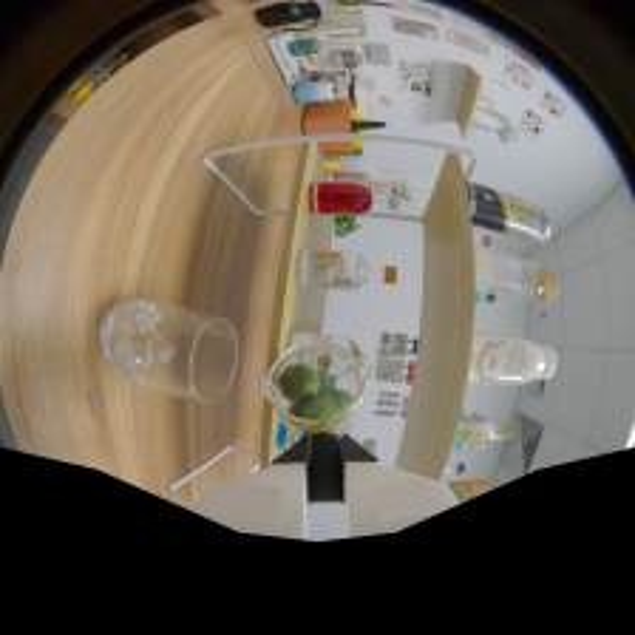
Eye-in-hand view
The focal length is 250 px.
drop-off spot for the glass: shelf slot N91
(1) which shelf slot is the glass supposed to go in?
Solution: it should go in shelf slot N91.
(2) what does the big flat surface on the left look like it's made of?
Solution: it looks like it's made of wood.
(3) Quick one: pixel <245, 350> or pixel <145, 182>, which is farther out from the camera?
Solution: pixel <245, 350>
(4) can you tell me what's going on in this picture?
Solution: it's a sideways fisheye view of a table with a clear glass on it, next to a shelf rack holding bottles, a red container and a clear vessel of green fruit.
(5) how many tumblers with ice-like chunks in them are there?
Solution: there's just one.
